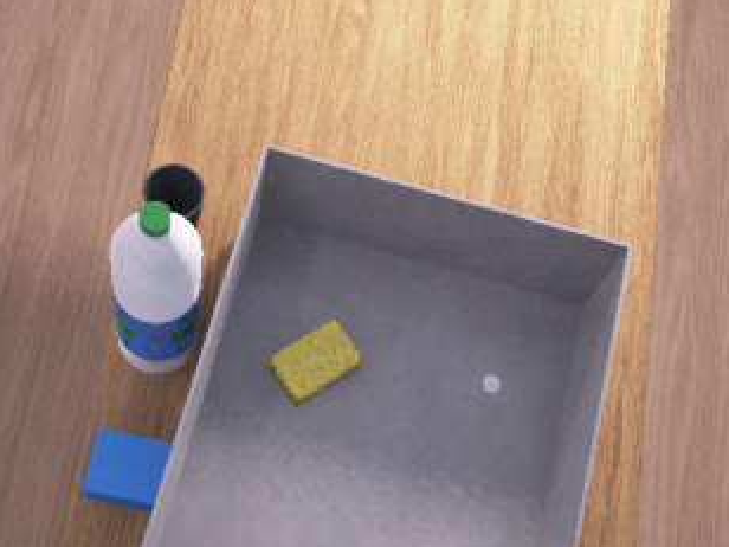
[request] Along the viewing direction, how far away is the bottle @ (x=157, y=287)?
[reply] 1.26 metres
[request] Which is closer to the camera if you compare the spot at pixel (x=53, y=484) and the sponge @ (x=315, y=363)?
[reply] the sponge @ (x=315, y=363)
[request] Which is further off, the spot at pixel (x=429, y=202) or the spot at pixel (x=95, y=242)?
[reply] the spot at pixel (x=95, y=242)
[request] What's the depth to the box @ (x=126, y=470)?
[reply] 1.39 metres
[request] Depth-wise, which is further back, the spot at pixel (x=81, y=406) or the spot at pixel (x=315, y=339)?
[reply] the spot at pixel (x=81, y=406)
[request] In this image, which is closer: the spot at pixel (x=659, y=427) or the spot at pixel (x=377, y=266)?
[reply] the spot at pixel (x=377, y=266)
